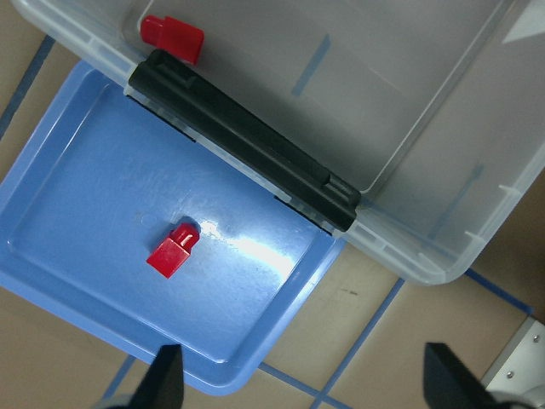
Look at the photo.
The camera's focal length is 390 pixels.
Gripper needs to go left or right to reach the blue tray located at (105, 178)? left
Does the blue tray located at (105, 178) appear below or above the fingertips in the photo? above
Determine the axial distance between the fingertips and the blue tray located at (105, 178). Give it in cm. 27.2
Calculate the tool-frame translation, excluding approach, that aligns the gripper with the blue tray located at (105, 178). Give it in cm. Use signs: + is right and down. -19.5, -5.9
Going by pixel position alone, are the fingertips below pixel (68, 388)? no
